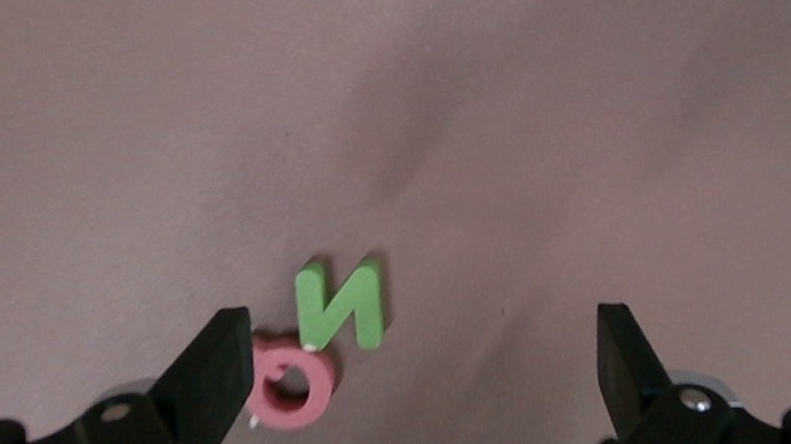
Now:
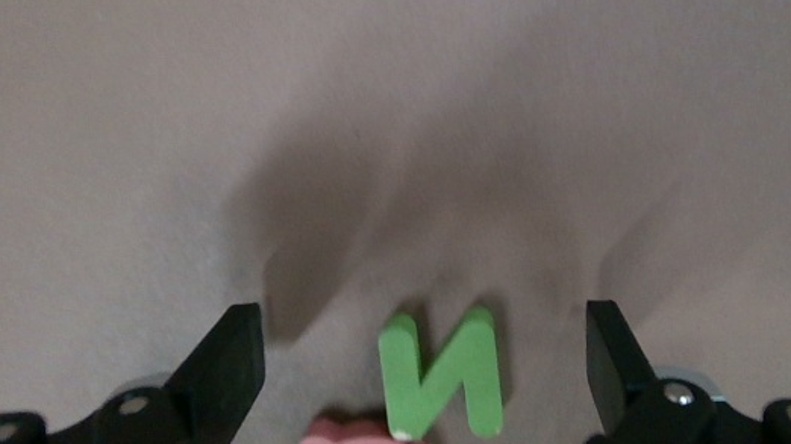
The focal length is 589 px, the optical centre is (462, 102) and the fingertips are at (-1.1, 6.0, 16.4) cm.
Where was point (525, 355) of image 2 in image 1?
[400, 293]
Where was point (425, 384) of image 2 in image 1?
[327, 311]
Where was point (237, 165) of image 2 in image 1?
[198, 153]
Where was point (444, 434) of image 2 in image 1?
[339, 346]
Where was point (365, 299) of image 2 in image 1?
[289, 252]
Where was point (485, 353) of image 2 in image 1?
[370, 290]
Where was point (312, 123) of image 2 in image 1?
[255, 126]
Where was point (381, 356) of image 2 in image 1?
[296, 292]
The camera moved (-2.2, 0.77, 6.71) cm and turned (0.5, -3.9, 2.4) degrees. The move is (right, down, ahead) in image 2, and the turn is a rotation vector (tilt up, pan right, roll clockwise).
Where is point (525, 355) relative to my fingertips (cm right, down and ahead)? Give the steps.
Same point in image 1: (400, 293)
Lens distortion: small
With the camera's turn undone = (400, 293) rotated by (-0.5, 3.9, -2.4) degrees = (448, 299)
Parallax in x = 448 - 525 = -77 px
Pixels from centre = 448 - 462 = -14 px
Depth = (focal length · move right - pixels from centre · move ahead) / parallax = (589 · (-2.2) - (-14) · 6.71) / (-77) = (-1295.8 - (-93.94)) / (-77) = -1201.86 / (-77) = 15.6 cm
Right of the camera = (x - centre x) · depth / focal length = (525 - 462) · 15.6 / 589 = 1.7 cm
Down from the camera = (y - centre y) · depth / focal length = (355 - 102) · 15.6 / 589 = 6.7 cm
Offset = (right, down, depth) - fingertips = (1.7, 6.7, 15.6) - (-1.1, 6.0, 16.4) = (2.8, 0.7, -0.8) cm
Is that point where the fingertips would close? maybe
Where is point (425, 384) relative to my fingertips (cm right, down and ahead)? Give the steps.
Same point in image 1: (327, 311)
Lens distortion: small
With the camera's turn undone = (327, 311) rotated by (-0.5, 3.9, -2.4) degrees = (377, 319)
Parallax in y = 319 - 384 = -65 px
Pixels from centre = 319 - 102 = 217 px
Depth = (focal length · move down - pixels from centre · move ahead) / parallax = (589 · 0.77 - 217 · 6.71) / (-65) = (453.53 - 1456.07) / (-65) = -1002.54 / (-65) = 15.4 cm
Right of the camera = (x - centre x) · depth / focal length = (425 - 462) · 15.4 / 589 = -1.0 cm
Down from the camera = (y - centre y) · depth / focal length = (384 - 102) · 15.4 / 589 = 7.4 cm
Offset = (right, down, depth) - fingertips = (-1.0, 7.4, 15.4) - (-1.1, 6.0, 16.4) = (0.1, 1.4, -1.0) cm
Is that point where the fingertips would close? maybe
